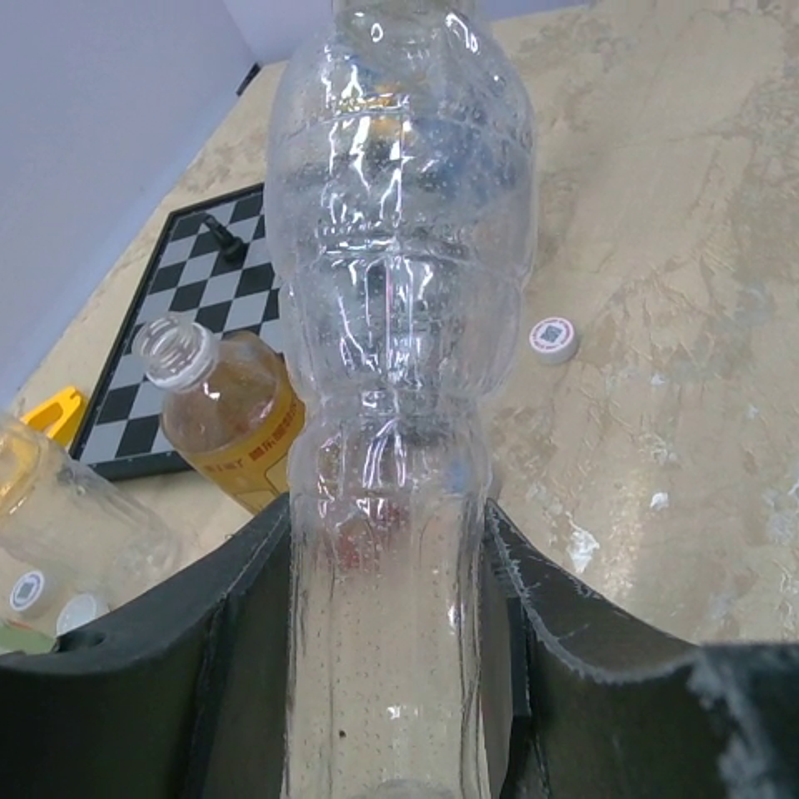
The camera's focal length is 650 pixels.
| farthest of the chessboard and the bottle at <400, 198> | chessboard |
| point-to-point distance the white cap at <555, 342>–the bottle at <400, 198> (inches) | 12.2 |
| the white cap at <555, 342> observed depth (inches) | 16.0 |
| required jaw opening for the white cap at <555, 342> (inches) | 1.1 |
